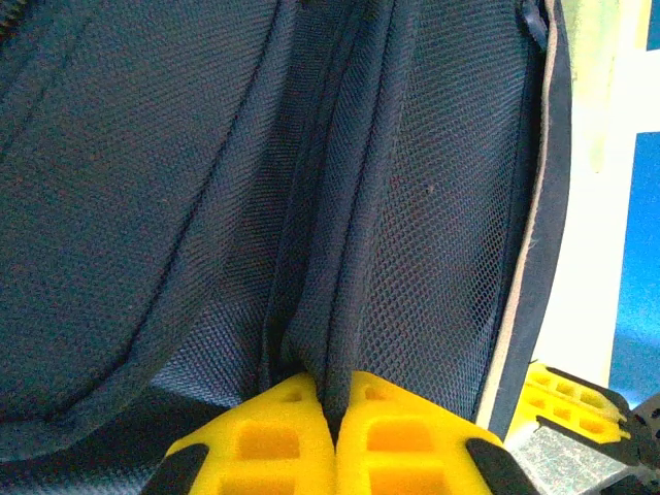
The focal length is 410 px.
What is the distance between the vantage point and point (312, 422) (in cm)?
7.0

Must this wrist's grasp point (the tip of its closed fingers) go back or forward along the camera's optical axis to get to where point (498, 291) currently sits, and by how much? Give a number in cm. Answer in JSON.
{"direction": "forward", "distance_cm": 2.8}

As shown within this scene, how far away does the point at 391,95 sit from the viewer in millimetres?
84

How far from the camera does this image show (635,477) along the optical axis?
166 millimetres

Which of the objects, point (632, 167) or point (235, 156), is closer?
point (235, 156)

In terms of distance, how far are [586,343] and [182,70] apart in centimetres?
71.7

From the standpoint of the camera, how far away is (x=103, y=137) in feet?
0.269

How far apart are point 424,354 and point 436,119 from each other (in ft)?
0.200

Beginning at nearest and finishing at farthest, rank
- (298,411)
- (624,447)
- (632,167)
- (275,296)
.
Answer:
(298,411), (275,296), (624,447), (632,167)

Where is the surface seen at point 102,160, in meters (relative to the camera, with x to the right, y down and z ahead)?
(-0.046, -0.018, 0.082)

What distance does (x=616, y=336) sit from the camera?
1.979ft

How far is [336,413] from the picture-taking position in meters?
0.073

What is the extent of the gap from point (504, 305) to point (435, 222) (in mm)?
40

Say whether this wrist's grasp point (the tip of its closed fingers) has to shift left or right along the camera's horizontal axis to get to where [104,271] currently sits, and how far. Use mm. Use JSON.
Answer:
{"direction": "left", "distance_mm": 47}

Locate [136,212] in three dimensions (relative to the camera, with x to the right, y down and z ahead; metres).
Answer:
(-0.041, -0.007, 0.084)

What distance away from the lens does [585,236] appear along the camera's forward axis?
0.620 meters

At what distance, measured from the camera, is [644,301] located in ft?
1.904

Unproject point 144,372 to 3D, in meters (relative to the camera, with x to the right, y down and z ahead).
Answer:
(-0.038, 0.026, 0.082)

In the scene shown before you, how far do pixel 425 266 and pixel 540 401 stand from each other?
136 millimetres

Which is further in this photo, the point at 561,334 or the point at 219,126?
the point at 561,334

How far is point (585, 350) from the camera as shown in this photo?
62.9 centimetres

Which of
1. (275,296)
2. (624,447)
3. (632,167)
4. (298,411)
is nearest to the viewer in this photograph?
(298,411)

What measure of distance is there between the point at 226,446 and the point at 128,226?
4.8cm

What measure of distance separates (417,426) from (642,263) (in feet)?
2.198

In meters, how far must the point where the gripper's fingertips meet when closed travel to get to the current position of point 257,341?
0.023

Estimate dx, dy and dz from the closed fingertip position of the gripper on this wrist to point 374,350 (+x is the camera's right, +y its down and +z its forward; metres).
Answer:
(0.009, -0.011, 0.001)

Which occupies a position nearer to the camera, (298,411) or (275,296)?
(298,411)
